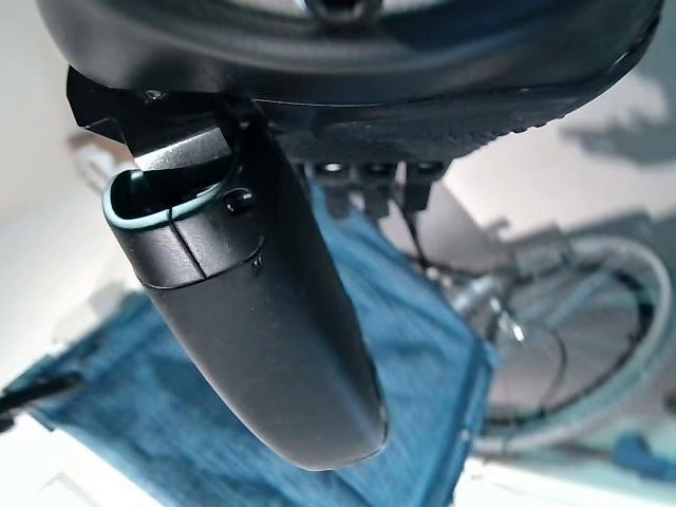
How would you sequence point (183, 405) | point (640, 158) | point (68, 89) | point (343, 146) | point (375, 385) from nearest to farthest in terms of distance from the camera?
point (68, 89) → point (343, 146) → point (375, 385) → point (183, 405) → point (640, 158)

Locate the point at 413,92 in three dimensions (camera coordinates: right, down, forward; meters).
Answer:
(0.014, -0.032, 0.059)

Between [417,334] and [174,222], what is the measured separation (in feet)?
1.662

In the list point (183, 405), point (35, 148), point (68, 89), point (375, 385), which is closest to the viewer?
point (68, 89)

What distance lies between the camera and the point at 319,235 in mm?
91

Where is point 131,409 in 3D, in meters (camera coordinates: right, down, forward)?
(-0.210, 0.148, 0.325)

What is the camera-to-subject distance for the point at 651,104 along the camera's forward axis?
0.492 m

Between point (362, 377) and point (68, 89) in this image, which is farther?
point (362, 377)

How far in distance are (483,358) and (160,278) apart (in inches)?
23.62

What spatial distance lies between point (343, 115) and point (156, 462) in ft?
1.248

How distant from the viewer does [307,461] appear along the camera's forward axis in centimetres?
12.6

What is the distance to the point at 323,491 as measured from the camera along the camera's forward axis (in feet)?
1.217

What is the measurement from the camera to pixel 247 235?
0.226ft

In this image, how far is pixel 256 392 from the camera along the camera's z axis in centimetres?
9.3

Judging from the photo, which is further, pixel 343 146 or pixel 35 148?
pixel 35 148

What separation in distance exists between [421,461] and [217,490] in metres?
0.279

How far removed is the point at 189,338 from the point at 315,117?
0.199 ft

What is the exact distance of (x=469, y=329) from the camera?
585 mm

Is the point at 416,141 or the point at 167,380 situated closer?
the point at 416,141

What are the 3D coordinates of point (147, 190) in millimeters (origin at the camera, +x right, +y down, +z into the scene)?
(-42, -16, 70)

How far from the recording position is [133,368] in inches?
13.42

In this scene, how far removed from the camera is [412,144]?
0.080 metres

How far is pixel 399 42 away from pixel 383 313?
485 millimetres
